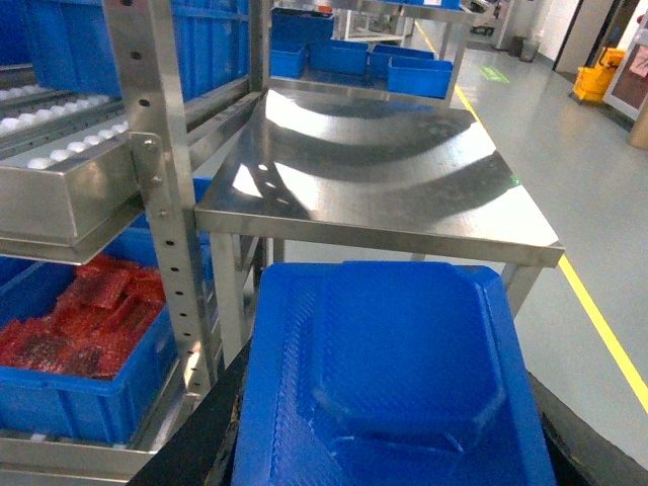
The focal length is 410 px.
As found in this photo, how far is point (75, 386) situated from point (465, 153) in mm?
825

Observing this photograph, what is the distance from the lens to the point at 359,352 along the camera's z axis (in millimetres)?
66

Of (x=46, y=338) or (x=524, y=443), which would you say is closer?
(x=524, y=443)

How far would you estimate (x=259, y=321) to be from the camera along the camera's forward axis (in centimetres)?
7.0

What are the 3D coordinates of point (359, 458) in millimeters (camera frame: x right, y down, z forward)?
(4, 31, 62)

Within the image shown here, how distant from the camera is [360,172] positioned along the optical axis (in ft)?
2.404

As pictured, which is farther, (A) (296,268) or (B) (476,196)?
(B) (476,196)

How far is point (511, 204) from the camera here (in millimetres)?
685

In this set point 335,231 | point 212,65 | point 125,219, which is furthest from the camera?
point 212,65

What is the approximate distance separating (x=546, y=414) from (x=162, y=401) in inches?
34.06

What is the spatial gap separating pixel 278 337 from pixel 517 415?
4.0 cm

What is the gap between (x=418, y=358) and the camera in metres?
0.066

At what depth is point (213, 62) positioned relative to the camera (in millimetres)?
894

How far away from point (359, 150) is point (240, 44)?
0.489 metres

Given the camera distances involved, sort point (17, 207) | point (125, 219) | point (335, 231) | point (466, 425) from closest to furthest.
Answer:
point (466, 425), point (17, 207), point (125, 219), point (335, 231)

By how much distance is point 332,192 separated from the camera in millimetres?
661

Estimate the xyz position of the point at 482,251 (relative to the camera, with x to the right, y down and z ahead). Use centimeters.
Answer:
(21.9, -0.1, 60.0)

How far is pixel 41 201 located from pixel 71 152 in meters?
0.140

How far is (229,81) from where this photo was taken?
3.321 ft

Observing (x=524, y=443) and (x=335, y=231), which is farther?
(x=335, y=231)

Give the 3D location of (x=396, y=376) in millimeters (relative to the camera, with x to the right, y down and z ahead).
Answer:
(10, 19, 64)

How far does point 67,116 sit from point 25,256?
390 mm

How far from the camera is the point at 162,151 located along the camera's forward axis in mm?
484
